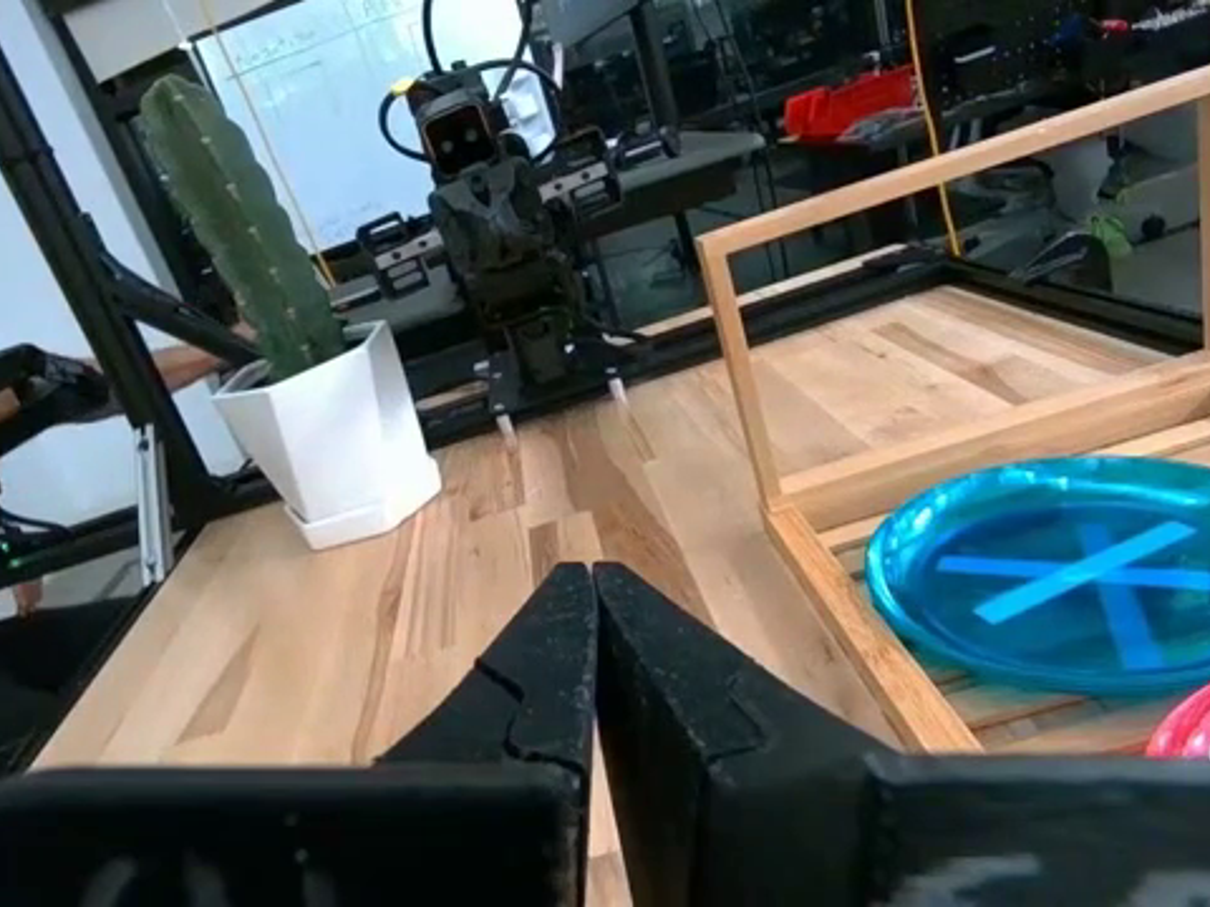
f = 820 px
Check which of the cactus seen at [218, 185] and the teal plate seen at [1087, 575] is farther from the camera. The cactus is farther.
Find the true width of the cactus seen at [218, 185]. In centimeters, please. roughly 6.1 centimeters
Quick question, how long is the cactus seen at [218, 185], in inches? My estimate is 8.6 inches.
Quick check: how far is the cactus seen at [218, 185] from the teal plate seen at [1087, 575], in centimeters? Roughly 55.0 centimeters.
